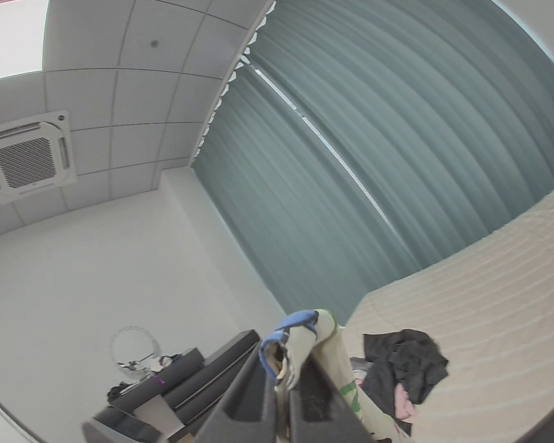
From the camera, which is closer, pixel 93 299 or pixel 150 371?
pixel 150 371

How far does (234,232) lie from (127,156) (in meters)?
1.63

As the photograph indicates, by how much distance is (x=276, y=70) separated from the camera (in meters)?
1.73

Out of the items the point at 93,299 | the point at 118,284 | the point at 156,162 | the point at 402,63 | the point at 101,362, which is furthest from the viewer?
the point at 156,162

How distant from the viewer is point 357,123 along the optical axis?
1455 millimetres

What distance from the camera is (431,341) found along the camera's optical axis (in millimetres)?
536

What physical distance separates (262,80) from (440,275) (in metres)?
2.13

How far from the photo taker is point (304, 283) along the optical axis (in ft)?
7.39

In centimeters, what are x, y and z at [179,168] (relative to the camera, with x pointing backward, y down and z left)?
(-292.5, -78.9, 142.5)

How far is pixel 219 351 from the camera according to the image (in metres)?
2.11

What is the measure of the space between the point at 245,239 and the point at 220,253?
36.6 cm

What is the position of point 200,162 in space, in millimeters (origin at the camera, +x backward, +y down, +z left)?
(-2886, -838, 1082)

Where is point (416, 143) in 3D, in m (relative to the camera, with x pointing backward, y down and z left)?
(-1.238, -0.528, -0.934)

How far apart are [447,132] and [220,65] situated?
2.15 m

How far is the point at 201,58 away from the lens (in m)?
1.70

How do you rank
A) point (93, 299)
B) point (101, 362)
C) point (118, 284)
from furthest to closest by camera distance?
point (118, 284), point (93, 299), point (101, 362)

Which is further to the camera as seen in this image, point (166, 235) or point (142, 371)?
point (166, 235)

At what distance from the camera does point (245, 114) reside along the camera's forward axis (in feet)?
6.94

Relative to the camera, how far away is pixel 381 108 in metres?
1.31

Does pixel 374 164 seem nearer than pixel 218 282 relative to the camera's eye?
Yes

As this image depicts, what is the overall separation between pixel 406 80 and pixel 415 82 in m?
0.07

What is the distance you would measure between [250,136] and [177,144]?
1072 mm

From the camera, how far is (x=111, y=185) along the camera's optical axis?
227.6cm
